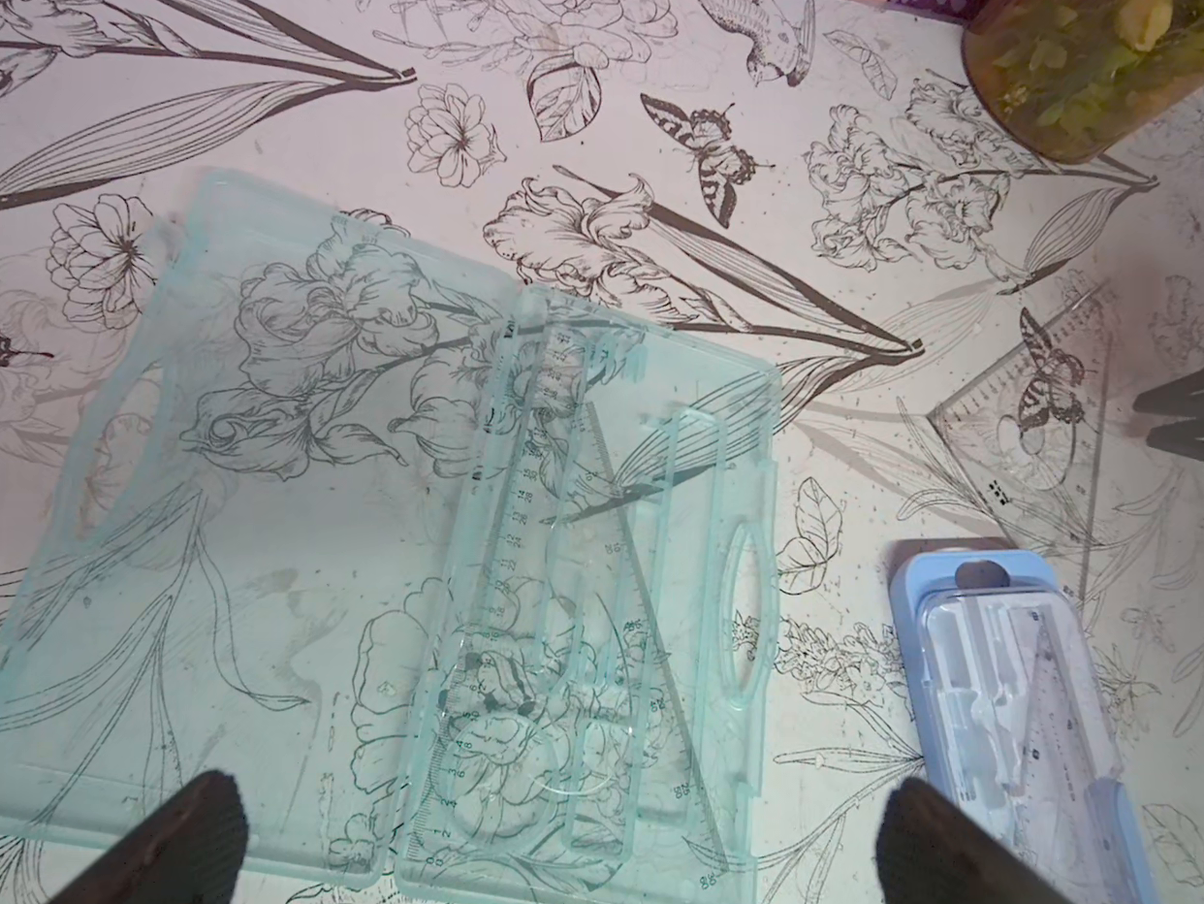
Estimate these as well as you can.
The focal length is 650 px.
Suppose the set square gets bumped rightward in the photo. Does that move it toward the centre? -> no
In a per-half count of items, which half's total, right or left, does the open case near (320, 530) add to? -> left
